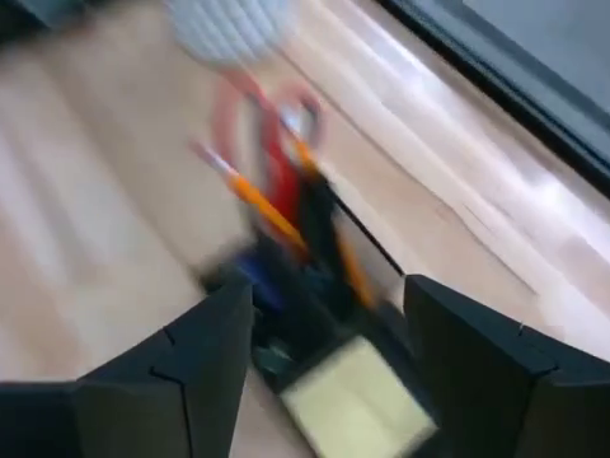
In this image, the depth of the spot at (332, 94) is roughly 421 mm.
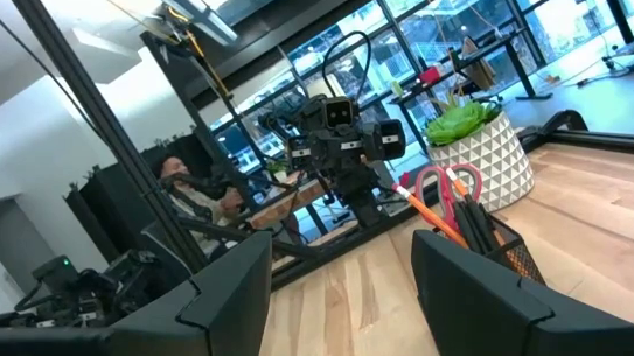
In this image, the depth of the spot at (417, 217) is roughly 720 mm.
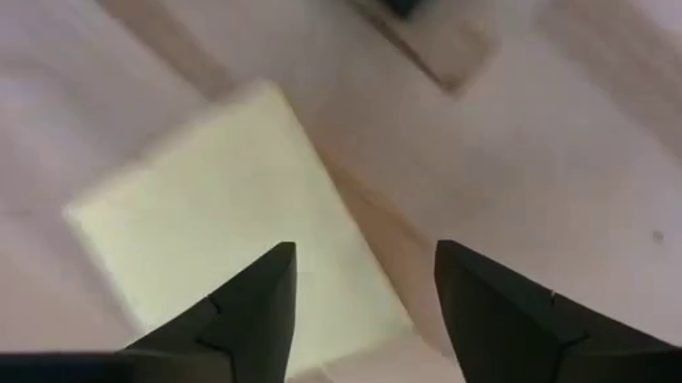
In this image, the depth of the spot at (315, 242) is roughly 117 mm.
